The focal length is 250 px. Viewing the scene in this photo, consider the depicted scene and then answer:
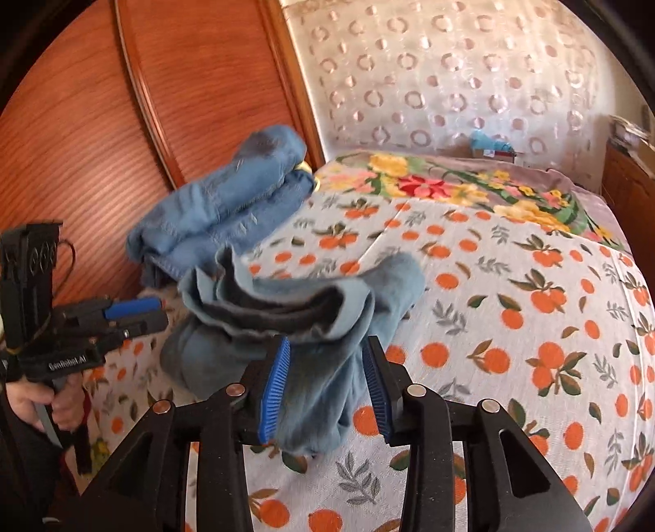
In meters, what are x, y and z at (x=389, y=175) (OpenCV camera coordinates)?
(0.260, -0.433, 0.984)

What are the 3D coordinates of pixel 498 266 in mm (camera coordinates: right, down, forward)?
(160, -12, 201)

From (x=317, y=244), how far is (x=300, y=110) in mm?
1118

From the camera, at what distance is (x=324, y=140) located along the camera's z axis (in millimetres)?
2026

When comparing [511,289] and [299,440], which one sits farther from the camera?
[511,289]

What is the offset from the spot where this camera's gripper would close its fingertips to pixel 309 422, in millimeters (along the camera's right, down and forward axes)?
(-11, 46, 0)

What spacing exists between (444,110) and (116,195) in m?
1.91

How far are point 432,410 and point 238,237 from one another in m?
0.29

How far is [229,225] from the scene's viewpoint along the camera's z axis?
29.8 cm

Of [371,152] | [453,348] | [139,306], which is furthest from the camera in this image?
[371,152]

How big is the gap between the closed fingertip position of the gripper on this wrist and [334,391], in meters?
0.03

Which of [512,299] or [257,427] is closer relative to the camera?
[257,427]

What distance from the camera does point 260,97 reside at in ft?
2.78

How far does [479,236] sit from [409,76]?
5.815ft

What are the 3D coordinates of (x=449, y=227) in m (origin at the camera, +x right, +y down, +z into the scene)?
(0.136, -0.058, 0.258)

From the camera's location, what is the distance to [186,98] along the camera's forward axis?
0.59 meters

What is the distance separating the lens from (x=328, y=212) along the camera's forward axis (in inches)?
13.31

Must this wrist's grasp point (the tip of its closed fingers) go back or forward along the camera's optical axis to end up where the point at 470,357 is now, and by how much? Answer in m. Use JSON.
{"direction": "forward", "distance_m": 0.022}

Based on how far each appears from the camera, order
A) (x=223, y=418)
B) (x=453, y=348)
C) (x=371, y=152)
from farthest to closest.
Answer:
(x=371, y=152)
(x=453, y=348)
(x=223, y=418)

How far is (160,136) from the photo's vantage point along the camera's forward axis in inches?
22.29

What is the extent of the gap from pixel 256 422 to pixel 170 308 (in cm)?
28.4

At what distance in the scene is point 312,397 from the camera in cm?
13.3

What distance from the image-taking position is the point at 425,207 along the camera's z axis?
0.981ft

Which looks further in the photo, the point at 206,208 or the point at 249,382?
the point at 206,208

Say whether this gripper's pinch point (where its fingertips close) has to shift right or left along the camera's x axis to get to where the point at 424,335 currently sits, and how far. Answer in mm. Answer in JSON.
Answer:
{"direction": "right", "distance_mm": 70}

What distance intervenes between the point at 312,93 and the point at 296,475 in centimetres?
231.8

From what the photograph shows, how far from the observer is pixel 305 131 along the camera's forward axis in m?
1.14
